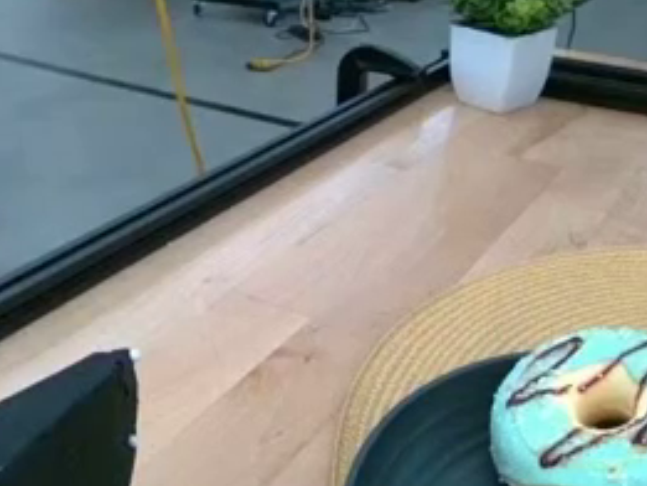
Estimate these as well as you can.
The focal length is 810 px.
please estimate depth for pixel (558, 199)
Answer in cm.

52.9 cm

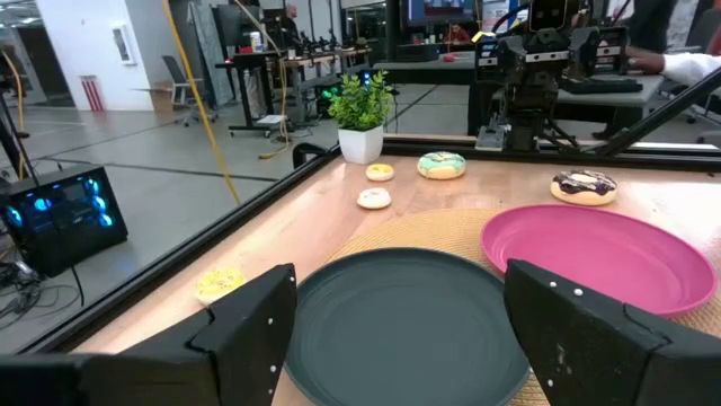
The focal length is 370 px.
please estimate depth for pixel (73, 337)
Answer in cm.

31.6 cm

